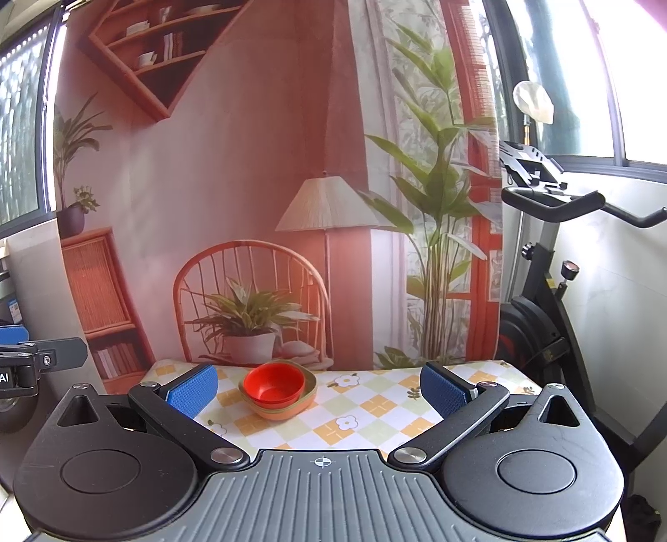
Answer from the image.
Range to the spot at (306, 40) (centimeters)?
58.1 centimeters.
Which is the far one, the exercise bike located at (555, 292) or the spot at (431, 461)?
The exercise bike located at (555, 292).
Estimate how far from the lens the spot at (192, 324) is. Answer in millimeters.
798 millimeters.
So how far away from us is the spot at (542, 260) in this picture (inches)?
28.8 inches.
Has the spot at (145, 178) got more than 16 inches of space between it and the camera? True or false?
True.
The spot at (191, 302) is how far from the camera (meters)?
0.772 meters.
